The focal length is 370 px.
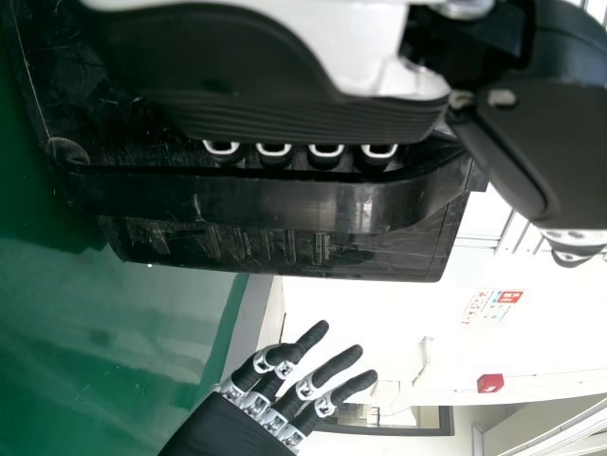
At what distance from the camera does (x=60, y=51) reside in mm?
146

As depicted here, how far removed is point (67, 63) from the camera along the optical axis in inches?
5.90

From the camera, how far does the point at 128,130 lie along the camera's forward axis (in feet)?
0.573

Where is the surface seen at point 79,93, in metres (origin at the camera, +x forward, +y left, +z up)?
(0.161, 0.120, 0.064)

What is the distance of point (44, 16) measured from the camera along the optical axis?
0.437ft

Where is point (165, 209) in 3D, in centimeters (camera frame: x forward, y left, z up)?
(15.8, 6.5, 0.3)

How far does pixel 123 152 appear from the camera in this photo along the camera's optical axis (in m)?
0.183

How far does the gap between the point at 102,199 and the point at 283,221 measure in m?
0.088

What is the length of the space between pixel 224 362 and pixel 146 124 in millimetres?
660

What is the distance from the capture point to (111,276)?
0.969 feet

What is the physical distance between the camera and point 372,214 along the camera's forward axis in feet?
0.490

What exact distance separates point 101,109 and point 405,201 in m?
0.156

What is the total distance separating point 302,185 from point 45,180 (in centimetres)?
18.5

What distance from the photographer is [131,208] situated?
0.523 ft

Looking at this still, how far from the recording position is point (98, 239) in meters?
0.270

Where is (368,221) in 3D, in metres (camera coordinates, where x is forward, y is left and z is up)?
(0.152, -0.024, -0.002)
